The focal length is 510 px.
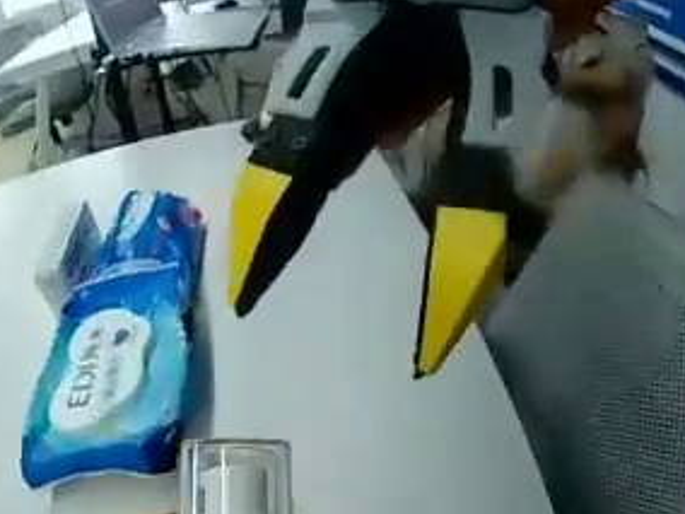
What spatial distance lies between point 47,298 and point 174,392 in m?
0.180

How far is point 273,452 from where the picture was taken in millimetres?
109

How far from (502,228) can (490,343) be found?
0.911 feet

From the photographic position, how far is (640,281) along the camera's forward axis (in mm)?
281

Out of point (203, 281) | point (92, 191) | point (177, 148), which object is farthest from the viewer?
point (177, 148)

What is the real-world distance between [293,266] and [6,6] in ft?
13.354

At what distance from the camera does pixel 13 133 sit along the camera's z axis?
1.981 m

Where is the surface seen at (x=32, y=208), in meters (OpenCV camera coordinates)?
(-0.407, -0.087, 0.596)

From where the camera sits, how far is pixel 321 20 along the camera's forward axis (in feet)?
0.567

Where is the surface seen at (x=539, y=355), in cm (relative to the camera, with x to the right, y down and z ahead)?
(14.5, 6.3, 34.7)

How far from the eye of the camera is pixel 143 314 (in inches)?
13.84

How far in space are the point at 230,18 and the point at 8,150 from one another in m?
2.396

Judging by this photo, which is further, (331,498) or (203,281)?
(203,281)

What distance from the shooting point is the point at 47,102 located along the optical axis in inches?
72.32

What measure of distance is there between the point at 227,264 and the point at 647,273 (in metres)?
0.347

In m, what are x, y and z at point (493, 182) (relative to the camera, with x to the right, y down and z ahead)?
(0.043, -0.023, 0.141)

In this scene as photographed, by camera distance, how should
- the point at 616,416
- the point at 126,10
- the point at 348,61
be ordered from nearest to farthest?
the point at 348,61 → the point at 616,416 → the point at 126,10

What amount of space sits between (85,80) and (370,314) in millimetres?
2087

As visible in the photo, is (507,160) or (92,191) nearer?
(507,160)

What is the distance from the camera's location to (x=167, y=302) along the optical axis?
1.168 ft

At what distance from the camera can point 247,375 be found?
0.356m

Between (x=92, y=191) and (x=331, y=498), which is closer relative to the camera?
(x=331, y=498)

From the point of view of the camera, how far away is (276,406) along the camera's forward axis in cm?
33.4
